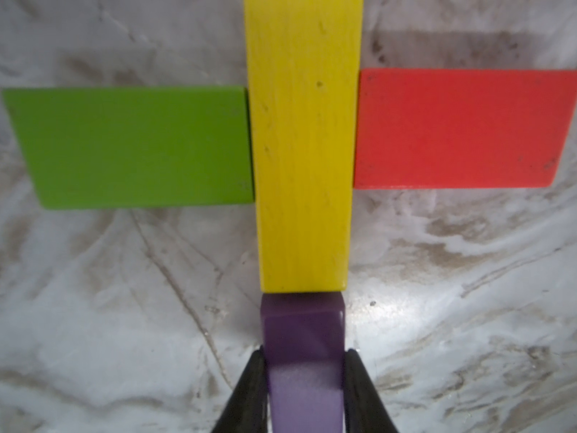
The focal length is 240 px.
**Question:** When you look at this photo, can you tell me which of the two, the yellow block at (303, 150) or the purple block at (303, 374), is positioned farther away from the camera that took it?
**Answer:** the purple block

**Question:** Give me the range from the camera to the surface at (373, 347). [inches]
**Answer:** 4.0 inches

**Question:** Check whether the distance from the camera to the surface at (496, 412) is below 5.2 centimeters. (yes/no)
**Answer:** no

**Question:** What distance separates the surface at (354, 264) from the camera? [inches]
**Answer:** 3.6 inches

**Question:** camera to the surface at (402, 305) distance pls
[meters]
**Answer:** 0.096 meters

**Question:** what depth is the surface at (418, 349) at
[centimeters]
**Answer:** 10.2 centimeters

